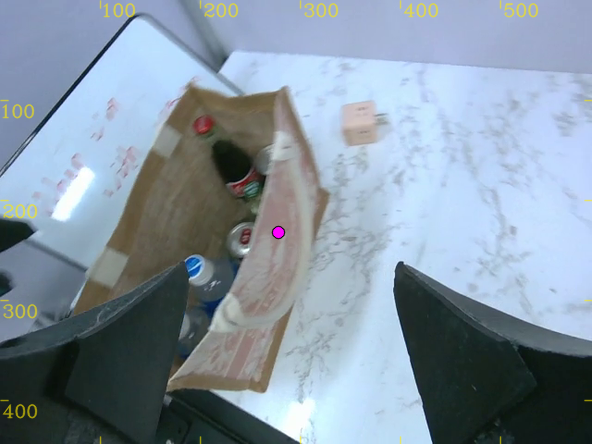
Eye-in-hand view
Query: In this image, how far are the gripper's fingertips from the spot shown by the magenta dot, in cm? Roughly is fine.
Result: 24 centimeters
